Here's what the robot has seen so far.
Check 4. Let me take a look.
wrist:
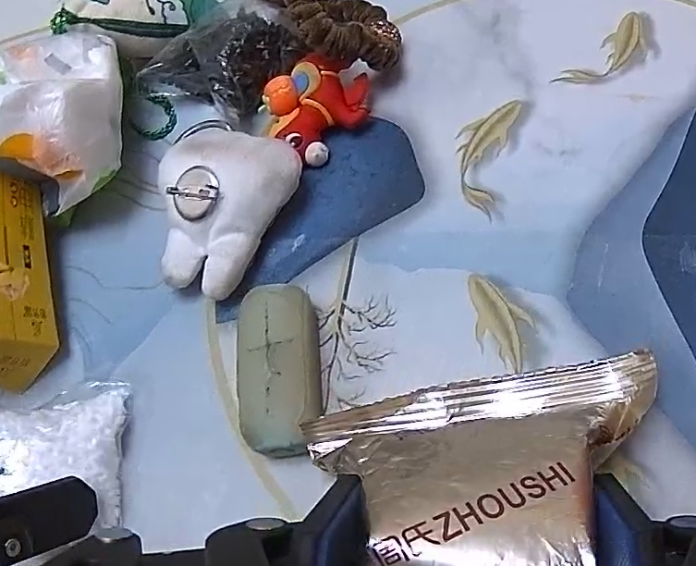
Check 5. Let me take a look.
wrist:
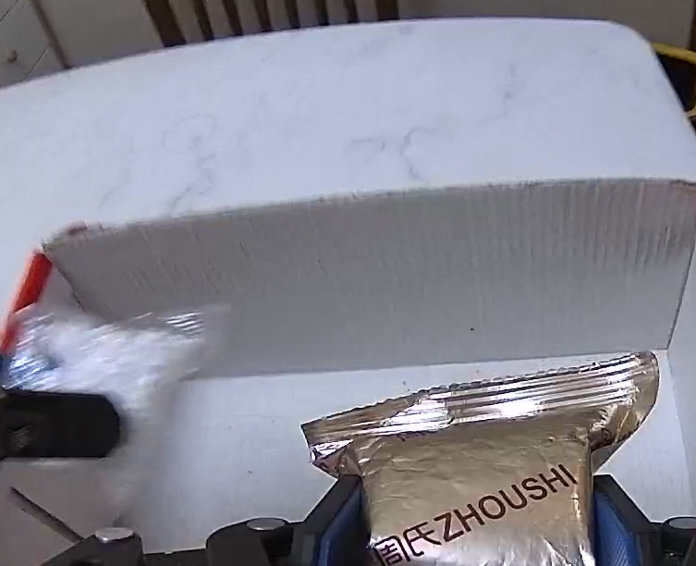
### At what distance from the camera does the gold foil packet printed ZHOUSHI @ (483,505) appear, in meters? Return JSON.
{"result_m": 0.121}

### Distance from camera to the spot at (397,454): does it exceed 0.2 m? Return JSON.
{"result": false}

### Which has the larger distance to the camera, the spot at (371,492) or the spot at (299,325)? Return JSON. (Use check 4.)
{"result": "spot at (299,325)"}

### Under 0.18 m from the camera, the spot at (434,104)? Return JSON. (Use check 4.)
{"result": false}

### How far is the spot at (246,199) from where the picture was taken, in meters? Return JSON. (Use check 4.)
{"result_m": 0.221}

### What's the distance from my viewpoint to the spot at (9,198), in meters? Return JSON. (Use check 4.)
{"result_m": 0.240}

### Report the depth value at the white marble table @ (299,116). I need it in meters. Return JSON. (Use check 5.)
{"result_m": 0.480}

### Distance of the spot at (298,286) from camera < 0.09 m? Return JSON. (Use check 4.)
{"result": false}

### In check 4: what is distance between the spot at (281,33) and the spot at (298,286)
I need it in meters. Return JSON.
{"result_m": 0.105}

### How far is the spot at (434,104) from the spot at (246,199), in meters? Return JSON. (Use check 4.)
{"result_m": 0.079}

